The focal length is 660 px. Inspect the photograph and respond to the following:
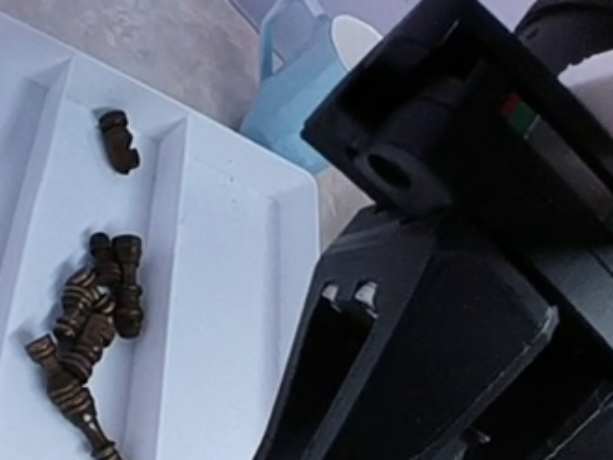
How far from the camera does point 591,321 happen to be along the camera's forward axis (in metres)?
0.090

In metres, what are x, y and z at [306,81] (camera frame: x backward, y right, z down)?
(-0.415, 0.001, -0.095)

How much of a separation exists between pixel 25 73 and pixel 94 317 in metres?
0.153

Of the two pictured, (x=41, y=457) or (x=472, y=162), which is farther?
(x=41, y=457)

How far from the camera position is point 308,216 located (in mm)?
443

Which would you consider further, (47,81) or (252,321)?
(252,321)

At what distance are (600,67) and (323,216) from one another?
0.415 metres

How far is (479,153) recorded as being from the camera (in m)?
0.089

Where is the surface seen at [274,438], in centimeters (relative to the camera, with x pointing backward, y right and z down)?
(-12.0, -0.5, 3.9)

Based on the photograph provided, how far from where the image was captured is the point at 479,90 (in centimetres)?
9.0

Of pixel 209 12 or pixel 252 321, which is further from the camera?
pixel 209 12

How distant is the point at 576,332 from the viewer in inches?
3.68

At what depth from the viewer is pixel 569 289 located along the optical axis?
0.090m

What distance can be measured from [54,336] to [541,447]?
25.9 cm

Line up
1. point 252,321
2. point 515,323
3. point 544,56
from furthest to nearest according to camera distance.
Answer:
point 252,321
point 544,56
point 515,323

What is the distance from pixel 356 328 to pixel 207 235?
0.938ft

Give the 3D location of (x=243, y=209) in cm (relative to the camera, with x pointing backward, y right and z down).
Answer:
(-43.8, -4.2, -1.4)

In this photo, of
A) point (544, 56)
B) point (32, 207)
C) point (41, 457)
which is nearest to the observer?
point (544, 56)

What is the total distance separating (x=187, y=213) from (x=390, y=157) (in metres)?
0.317

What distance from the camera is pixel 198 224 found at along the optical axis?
0.403 meters

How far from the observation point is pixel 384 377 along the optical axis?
91 mm

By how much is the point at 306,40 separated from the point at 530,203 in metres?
0.366

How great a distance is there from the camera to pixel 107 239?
33.9 centimetres
